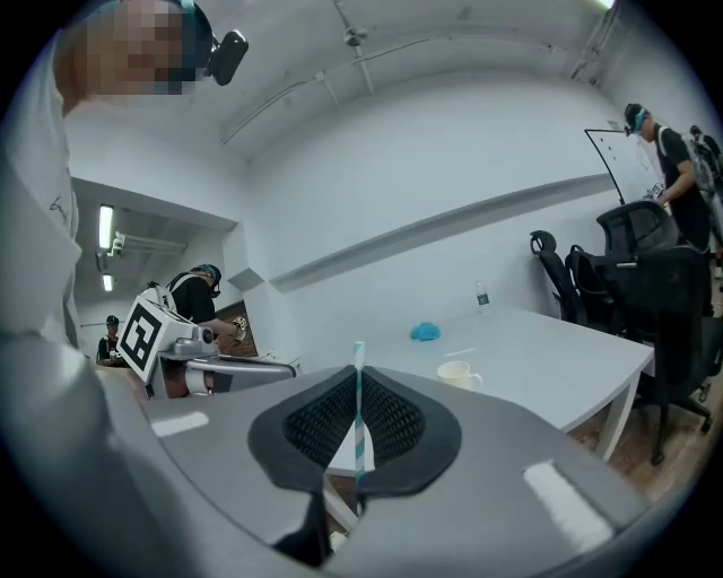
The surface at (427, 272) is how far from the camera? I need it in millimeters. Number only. 1284
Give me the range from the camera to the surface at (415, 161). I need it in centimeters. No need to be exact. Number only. 115
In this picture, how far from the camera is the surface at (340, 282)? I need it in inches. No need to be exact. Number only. 58
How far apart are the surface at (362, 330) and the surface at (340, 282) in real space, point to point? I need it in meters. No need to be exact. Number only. 0.45
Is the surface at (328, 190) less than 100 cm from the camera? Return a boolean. false
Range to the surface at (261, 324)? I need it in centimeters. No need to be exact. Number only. 154
